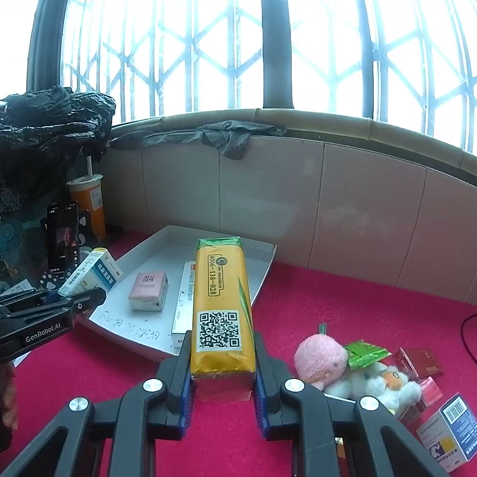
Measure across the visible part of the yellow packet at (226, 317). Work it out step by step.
True size ≈ 2.4 cm
Endpoints: (193, 317), (251, 317)
Apparent size = 251 − 193 = 58 px
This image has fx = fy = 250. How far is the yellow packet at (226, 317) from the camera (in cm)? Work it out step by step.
Distance from the camera = focal length × true size ÷ apparent size = 250 × 2.4 ÷ 58 = 10.3 cm
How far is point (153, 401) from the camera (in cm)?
7.0
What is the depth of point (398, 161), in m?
0.32
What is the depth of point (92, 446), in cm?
5.4
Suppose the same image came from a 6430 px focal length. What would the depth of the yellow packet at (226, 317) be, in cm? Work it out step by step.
Distance from the camera = focal length × true size ÷ apparent size = 6430 × 2.4 ÷ 58 = 266.1 cm
